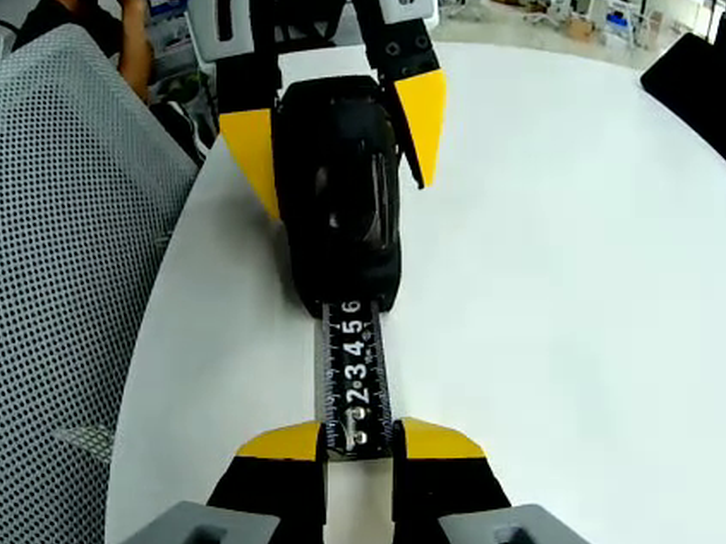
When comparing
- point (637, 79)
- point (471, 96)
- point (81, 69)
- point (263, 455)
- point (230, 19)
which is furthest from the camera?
point (637, 79)

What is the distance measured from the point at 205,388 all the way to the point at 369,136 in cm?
12.5

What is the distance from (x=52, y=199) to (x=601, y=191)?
1.166 feet

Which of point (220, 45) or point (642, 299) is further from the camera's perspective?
point (642, 299)

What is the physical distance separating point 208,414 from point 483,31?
3.305m

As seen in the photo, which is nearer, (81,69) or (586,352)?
(586,352)

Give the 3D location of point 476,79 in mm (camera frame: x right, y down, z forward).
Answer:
(122, -202, 333)

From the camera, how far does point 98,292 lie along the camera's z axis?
0.564 feet

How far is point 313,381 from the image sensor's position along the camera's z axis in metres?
0.147

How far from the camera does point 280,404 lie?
0.462ft

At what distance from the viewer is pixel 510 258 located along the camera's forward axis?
0.182 meters

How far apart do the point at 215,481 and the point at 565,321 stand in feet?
0.558

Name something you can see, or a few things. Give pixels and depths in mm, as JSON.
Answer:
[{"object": "black tape measure case", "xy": [340, 196], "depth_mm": 123}]

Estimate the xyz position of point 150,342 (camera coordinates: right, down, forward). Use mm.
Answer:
(-106, 37, 158)

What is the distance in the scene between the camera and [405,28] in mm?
116

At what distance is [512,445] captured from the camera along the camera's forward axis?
124 mm

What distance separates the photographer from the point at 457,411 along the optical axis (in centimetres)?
13.6

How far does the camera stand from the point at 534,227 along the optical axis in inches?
7.67
